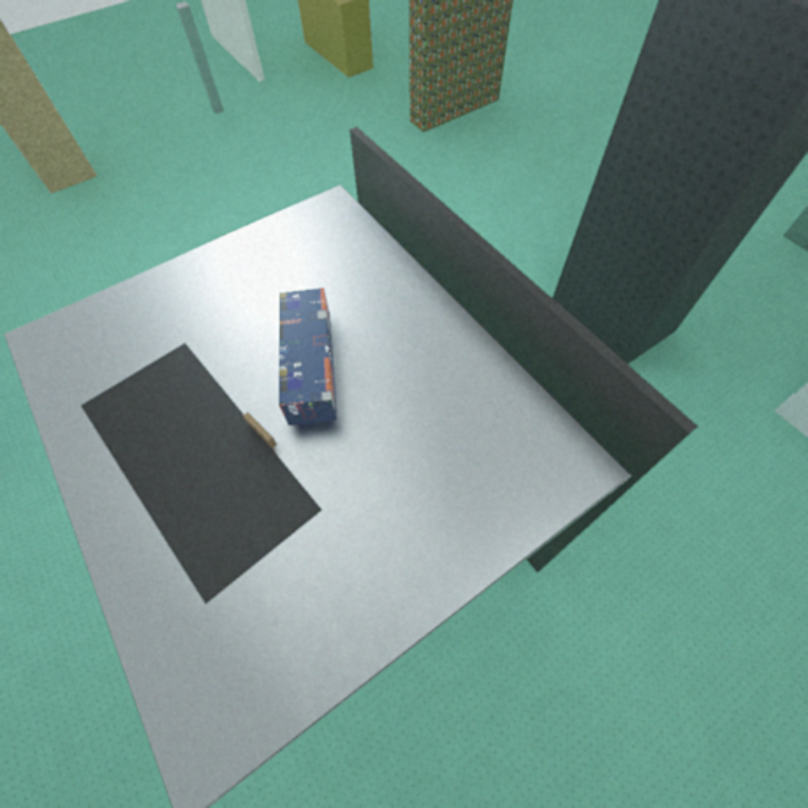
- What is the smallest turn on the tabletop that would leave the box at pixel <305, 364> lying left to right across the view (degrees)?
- 83°.
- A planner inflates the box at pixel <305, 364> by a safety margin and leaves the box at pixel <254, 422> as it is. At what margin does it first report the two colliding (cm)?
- 3.5 centimeters.
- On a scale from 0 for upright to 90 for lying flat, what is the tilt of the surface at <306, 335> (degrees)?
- 90°.
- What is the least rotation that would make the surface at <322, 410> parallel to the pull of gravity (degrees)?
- 0°.
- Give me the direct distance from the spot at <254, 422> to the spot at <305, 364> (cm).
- 13.0 centimeters.
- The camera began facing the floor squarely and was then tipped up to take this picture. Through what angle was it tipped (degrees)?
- 30°.
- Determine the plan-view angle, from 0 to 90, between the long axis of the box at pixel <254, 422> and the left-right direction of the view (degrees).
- 44°.
